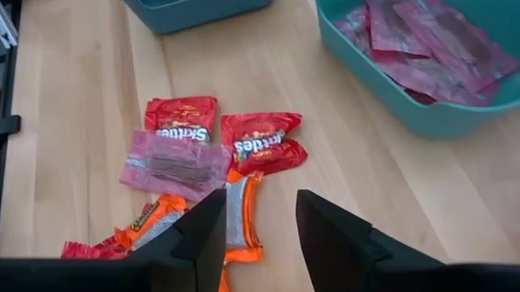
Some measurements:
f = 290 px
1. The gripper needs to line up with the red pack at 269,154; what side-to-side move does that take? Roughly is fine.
right: 2cm
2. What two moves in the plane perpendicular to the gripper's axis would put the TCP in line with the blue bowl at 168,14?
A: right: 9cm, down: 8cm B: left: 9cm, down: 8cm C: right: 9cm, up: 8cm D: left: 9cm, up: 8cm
D
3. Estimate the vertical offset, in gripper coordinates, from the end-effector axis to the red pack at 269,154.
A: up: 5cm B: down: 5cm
B
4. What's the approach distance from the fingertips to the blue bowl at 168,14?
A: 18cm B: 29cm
B
